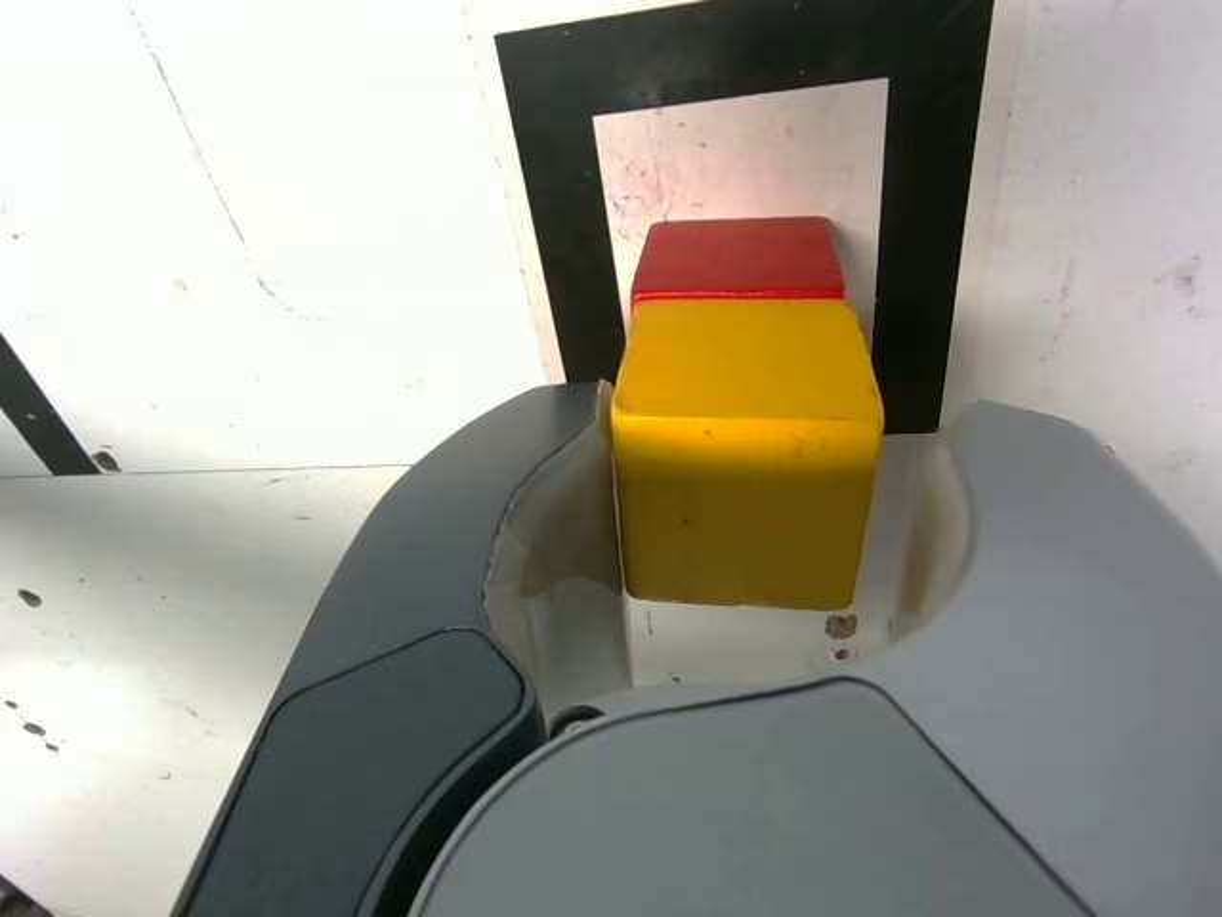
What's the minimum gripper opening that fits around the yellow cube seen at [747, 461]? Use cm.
3.7 cm

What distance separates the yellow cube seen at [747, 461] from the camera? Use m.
0.108 m

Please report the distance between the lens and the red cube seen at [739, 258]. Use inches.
5.9 in

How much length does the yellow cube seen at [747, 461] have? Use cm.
5.3 cm

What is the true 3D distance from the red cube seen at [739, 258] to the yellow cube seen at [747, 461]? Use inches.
2.3 in

